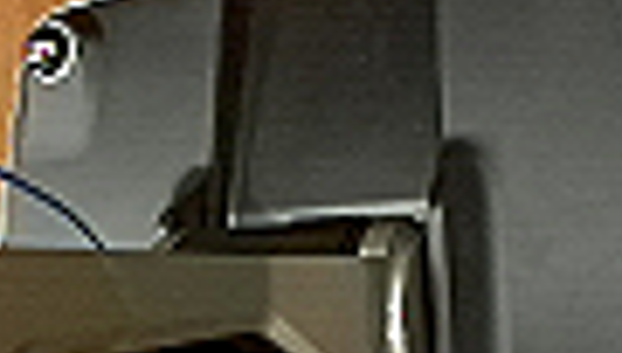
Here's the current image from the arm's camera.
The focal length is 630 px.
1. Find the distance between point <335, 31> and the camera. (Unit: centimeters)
52.2 cm
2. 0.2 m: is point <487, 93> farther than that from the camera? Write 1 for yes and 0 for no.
1
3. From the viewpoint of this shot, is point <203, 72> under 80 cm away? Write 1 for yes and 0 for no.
1
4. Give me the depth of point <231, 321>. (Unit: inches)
10.2 in
